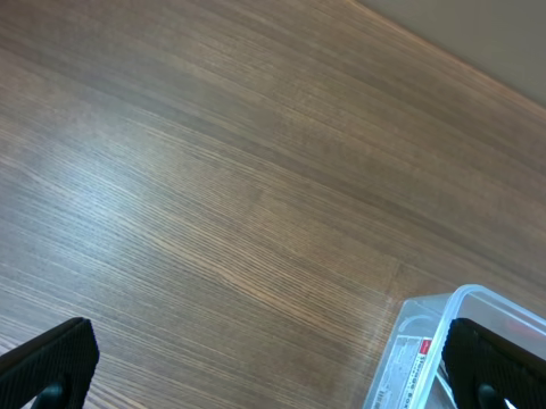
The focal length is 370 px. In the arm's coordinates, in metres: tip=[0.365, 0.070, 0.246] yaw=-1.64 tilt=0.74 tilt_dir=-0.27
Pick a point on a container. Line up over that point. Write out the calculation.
Container: at (411, 386)
Spot straight below the gripper: (221, 313)
Error right in the picture ≈ 0.141 m
Error up in the picture ≈ -0.051 m
Picture right, in the arm's axes = (cos(yaw), sin(yaw)) = (cos(-1.64), sin(-1.64)) = (-0.069, -0.998)
Picture up, in the arm's axes = (-sin(yaw), cos(yaw)) = (0.998, -0.069)
Move = error right × picture right + error up × picture up = 0.141 × (-0.069, -0.998) + (-0.051) × (0.998, -0.069) = (-0.061, -0.137) m
New position = tip + move = (0.365, 0.070) + (-0.061, -0.137) = (0.304, -0.067) m
Distance to move = √((-0.061)² + (-0.137)²) = 0.150 m
Lined up before moving (within 0.02 m)? 0.150 ≥ 0.02, so no
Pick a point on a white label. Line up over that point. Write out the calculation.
White label: at (411, 348)
Spot straight below the gripper: (221, 313)
Error right in the picture ≈ 0.156 m
Error up in the picture ≈ -0.026 m
Picture right, in the arm's axes = (cos(yaw), sin(yaw)) = (cos(-1.64), sin(-1.64)) = (-0.069, -0.998)
Picture up, in the arm's axes = (-sin(yaw), cos(yaw)) = (0.998, -0.069)
Move = error right × picture right + error up × picture up = 0.156 × (-0.069, -0.998) + (-0.026) × (0.998, -0.069) = (-0.037, -0.154) m
New position = tip + move = (0.365, 0.070) + (-0.037, -0.154) = (0.328, -0.084) m
Distance to move = √((-0.037)² + (-0.154)²) = 0.158 m
Lined up before moving (within 0.02 m)? 0.158 ≥ 0.02, so no
